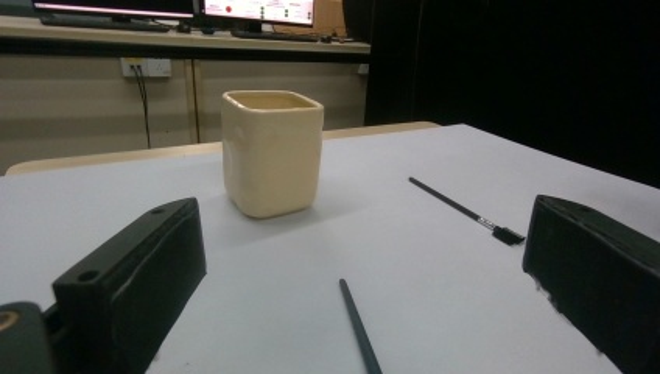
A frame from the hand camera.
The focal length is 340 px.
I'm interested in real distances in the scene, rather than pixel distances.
est. distance pixel (487, 17) to pixel (337, 45) = 64.9cm
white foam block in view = false
depth of pixel (55, 81) = 112.4cm
cream square cup position in the image = (271, 153)
